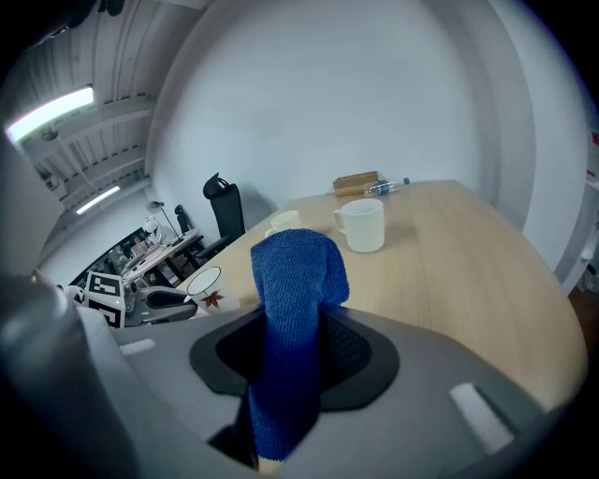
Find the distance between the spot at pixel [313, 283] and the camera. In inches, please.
I'd say 3.6 in.

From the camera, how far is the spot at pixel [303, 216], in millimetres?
It's about 630 mm away.

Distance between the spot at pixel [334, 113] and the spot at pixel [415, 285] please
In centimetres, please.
Looks like 81.1 cm.

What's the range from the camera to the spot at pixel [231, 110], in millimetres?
I'd say 792 mm.

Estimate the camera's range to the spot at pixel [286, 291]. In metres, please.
It's 0.087 m away.

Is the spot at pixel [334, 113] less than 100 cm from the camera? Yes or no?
yes

